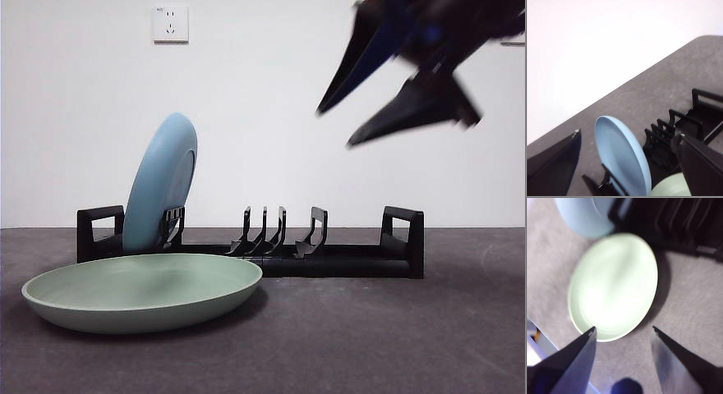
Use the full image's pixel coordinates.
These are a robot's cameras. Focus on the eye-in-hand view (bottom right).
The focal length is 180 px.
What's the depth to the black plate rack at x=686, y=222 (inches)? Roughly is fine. 9
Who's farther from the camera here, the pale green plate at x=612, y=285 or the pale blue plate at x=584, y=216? pale green plate
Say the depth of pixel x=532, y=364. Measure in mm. 397
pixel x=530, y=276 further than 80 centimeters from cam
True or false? False.
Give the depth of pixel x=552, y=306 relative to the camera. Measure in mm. 453
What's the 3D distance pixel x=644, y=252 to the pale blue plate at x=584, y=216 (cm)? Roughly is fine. 11
